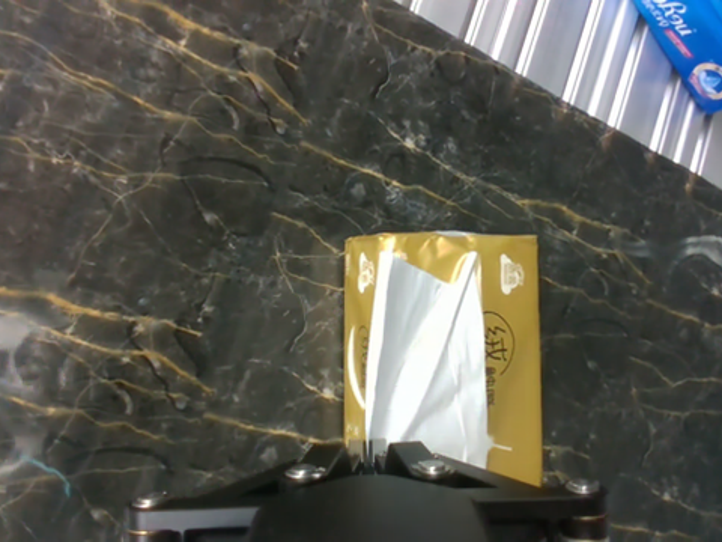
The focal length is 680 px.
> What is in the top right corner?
It is a blue packet with white lettering, lying on a ridged silvery surface.
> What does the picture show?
A black gripper is over a gold packet with white tissue showing, on a dark marbled surface, with a blue packet on a ridged silvery surface in the corner.
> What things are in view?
Gold tissue packet, blue packet, ridged metallic surface, dark marbled surface, black gripper
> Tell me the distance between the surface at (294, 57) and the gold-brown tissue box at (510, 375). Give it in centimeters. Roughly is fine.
20
